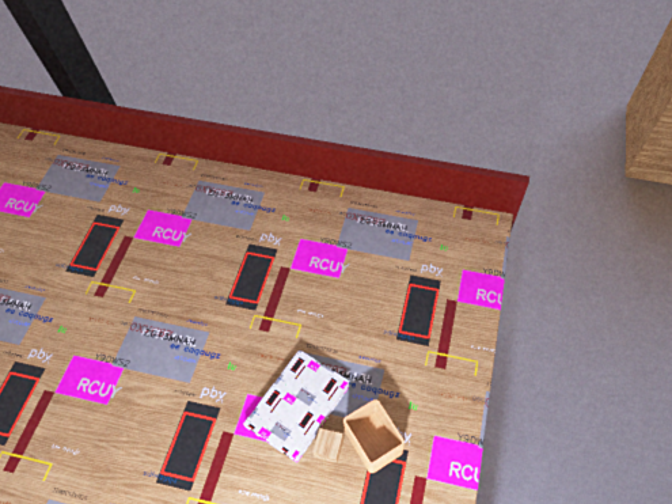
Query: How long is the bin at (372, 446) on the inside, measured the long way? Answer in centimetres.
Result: 9.3
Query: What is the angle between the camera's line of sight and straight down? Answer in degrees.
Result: 32
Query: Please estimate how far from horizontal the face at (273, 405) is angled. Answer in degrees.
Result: 0
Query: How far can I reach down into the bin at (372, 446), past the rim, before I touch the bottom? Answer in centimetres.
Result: 7.2
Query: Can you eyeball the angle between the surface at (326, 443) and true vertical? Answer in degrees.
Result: 90
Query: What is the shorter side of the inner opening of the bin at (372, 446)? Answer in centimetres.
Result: 6.9
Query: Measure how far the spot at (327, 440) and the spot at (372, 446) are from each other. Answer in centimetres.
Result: 9.4
